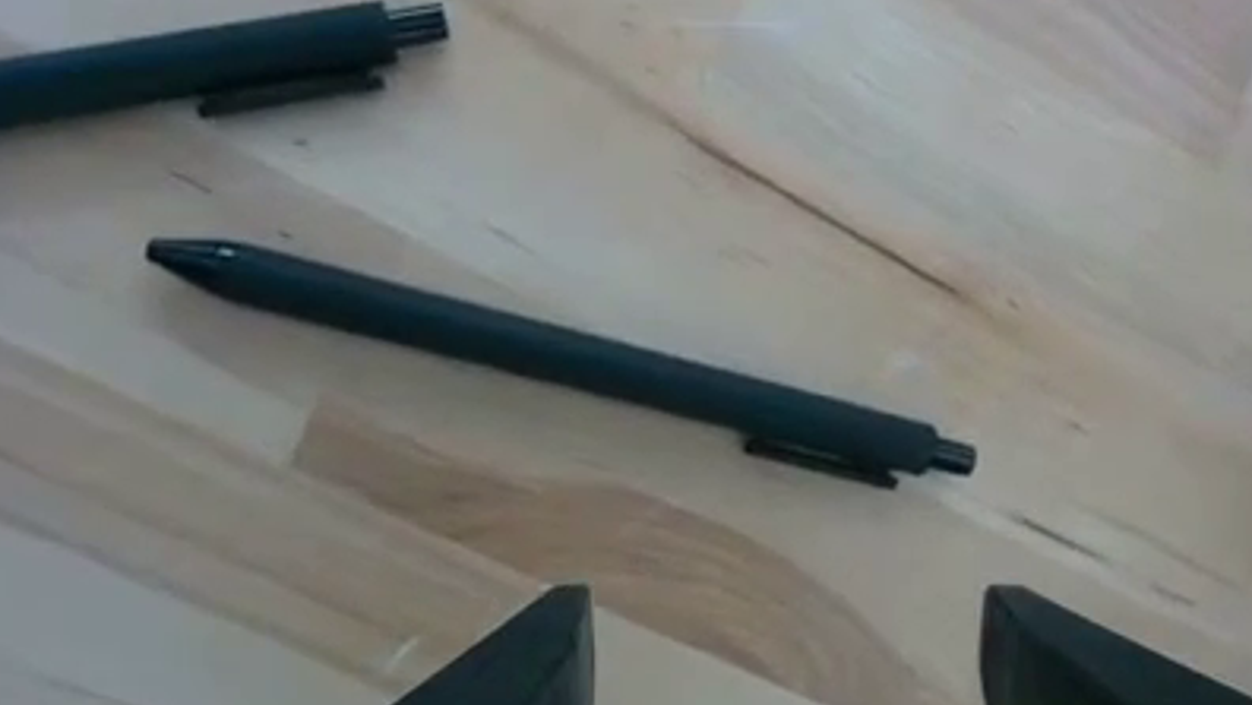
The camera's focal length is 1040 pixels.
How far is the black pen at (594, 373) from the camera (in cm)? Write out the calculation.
True size: about 14.6 cm
Opposite edges: (150, 257), (969, 472)
Apparent size = sqrt((969 - 150)^2 + (472 - 257)^2) = 847 px
Distance from the camera = focal length * true size / apparent size = 1040 * 14.6 / 847 = 17.9 cm
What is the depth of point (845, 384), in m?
0.193
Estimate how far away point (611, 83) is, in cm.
18.3
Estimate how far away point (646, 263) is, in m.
0.184
